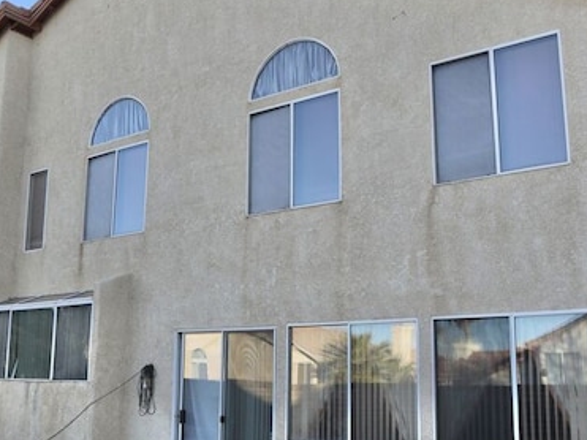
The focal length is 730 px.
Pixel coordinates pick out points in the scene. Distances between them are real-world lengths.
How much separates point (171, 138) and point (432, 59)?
4284 millimetres

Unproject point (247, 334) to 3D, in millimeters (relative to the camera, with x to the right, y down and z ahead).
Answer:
(-611, 1517, 9621)

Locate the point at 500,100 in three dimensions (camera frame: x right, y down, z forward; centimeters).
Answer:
(220, -128, 815)

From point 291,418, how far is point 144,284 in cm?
324

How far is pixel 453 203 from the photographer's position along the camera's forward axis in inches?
322

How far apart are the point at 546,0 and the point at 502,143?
1.52 meters

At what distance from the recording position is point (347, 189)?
898cm

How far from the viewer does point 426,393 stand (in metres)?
7.92

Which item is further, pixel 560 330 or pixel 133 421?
pixel 133 421

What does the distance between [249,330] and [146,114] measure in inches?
164

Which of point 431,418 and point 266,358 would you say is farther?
point 266,358

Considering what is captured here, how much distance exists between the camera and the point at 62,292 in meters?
12.1

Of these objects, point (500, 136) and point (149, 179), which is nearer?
point (500, 136)

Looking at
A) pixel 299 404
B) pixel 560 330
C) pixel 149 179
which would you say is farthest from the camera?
pixel 149 179

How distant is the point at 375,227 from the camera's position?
8652mm

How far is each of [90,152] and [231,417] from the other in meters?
5.36

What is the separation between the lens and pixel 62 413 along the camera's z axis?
10.7 m

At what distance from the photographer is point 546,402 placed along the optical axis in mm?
7284

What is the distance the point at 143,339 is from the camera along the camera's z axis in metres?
10.7

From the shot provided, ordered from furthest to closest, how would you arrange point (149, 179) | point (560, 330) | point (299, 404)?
1. point (149, 179)
2. point (299, 404)
3. point (560, 330)

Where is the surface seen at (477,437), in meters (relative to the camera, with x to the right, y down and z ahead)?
(1.85, 2.21, 7.60)

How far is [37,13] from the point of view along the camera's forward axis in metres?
13.7

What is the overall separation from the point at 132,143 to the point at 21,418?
4804 millimetres
